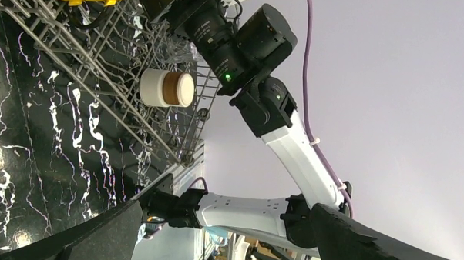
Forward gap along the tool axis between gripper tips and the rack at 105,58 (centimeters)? 36.8
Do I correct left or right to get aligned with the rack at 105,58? left
